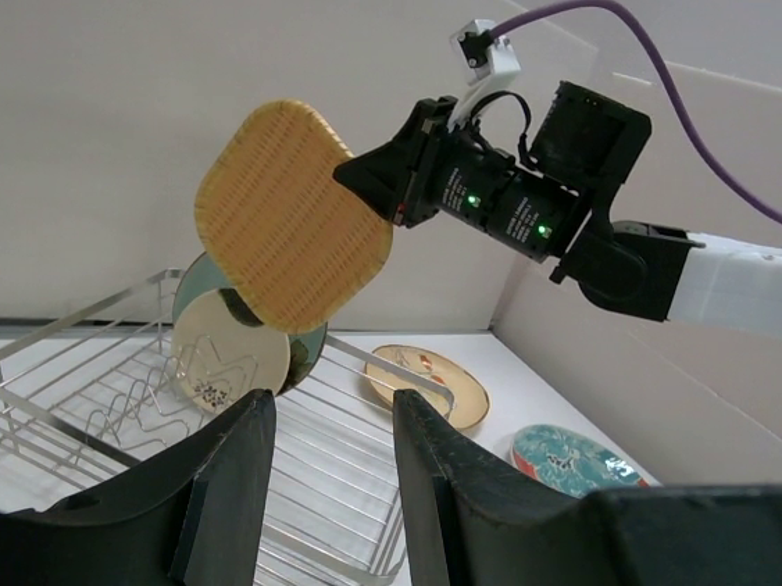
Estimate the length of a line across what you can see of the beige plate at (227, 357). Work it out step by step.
Physical size ≈ 14.8 cm
Edges: (175, 325), (275, 392)
Apparent size = √((275 - 175)² + (392 - 325)²) = 120 px
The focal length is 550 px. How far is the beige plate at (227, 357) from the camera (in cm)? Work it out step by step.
Depth = focal length · physical size / apparent size = 550 · 14.8 / 120 = 67.8 cm
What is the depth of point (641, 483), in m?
0.78
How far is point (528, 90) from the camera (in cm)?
87.8
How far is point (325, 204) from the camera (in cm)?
50.1
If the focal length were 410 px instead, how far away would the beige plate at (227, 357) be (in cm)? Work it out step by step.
Depth = focal length · physical size / apparent size = 410 · 14.8 / 120 = 50.6 cm
